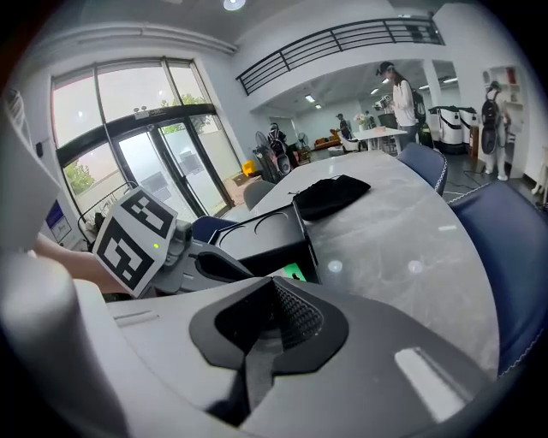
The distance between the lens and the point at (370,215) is 27.4 centimeters.
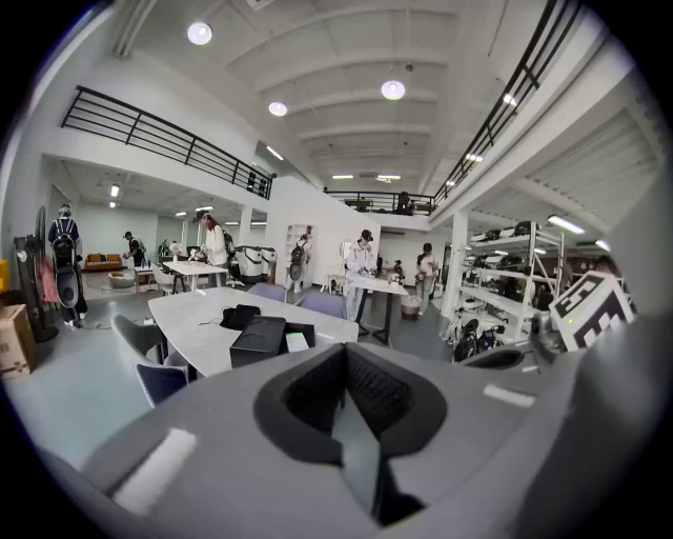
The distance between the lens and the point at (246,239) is 423.3 centimeters.
